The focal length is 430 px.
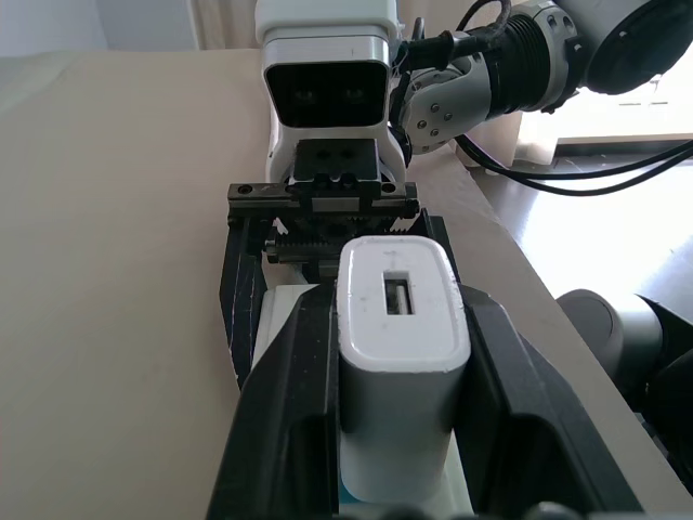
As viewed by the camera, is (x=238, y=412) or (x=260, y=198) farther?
(x=260, y=198)

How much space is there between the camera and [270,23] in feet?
0.44

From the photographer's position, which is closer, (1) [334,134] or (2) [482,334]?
(2) [482,334]

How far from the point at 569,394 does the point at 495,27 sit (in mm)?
202

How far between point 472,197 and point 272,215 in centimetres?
14.8

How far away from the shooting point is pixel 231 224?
174 mm

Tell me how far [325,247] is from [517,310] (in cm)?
9.2

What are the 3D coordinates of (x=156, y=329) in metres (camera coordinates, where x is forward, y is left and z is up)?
(0.186, 0.082, -0.030)

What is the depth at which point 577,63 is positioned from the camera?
268 millimetres

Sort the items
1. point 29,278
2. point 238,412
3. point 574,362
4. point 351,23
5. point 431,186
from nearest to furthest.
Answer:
point 238,412, point 351,23, point 574,362, point 29,278, point 431,186

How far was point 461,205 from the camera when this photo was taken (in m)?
0.27

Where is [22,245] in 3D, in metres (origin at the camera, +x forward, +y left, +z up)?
(0.238, 0.181, 0.008)

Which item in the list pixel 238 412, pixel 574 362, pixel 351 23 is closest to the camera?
pixel 238 412

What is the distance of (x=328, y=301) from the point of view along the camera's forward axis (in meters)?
0.08

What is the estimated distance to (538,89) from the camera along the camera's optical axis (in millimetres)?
273

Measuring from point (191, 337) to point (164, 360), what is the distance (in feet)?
0.04

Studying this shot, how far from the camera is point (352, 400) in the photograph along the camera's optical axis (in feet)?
0.24

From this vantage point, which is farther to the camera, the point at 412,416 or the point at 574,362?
the point at 574,362

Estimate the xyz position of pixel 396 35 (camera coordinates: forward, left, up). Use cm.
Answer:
(14.4, -1.7, 7.6)

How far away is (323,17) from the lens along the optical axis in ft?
0.44

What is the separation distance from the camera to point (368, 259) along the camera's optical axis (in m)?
0.09

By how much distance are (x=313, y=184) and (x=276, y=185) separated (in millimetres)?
19

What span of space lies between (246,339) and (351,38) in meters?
0.10
